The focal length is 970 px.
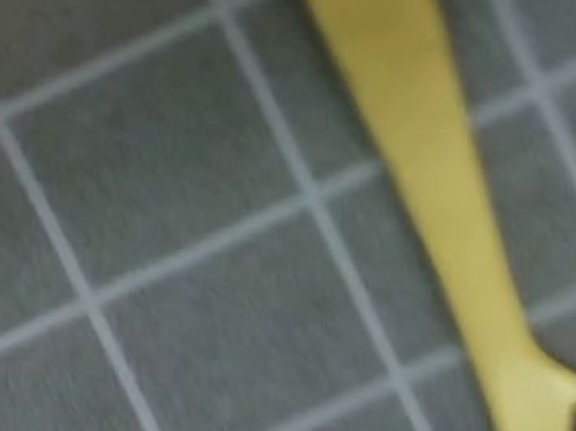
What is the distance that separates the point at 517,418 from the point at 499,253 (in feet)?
0.104

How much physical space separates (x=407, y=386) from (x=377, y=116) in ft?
0.171

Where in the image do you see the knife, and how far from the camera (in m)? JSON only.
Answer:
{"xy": [415, 114], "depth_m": 0.182}

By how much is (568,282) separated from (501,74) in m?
0.042

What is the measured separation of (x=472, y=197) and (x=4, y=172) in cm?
8.9

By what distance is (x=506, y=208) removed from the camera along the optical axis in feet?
0.609

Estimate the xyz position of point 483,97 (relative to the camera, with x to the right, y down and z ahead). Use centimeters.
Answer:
(3.7, -2.2, 18.5)

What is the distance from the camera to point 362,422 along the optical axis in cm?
18.7

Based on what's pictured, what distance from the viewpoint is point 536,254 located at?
18.6 cm

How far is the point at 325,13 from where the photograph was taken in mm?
181

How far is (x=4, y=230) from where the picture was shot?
0.614 feet

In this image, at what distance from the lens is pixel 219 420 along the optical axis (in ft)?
0.615

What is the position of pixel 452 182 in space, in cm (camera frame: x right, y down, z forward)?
(3.1, -0.6, 18.3)

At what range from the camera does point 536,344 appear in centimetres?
18.6

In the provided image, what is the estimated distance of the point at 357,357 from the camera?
0.187 meters
